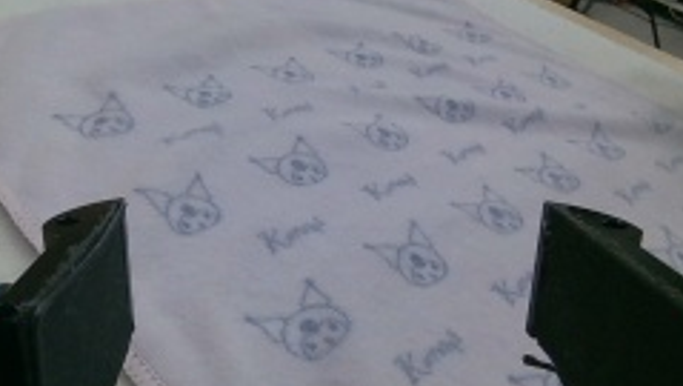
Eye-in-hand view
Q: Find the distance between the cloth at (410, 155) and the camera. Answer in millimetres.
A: About 277 millimetres.
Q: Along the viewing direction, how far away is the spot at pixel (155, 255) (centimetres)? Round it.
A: About 19 centimetres from the camera.
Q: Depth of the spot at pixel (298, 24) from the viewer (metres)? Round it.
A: It's roughly 0.36 metres from the lens.
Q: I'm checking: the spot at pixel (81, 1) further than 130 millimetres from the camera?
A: yep
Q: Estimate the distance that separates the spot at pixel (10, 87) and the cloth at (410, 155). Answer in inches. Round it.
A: Just about 7 inches.
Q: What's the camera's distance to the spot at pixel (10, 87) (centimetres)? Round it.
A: The camera is 24 centimetres from the spot at pixel (10, 87).
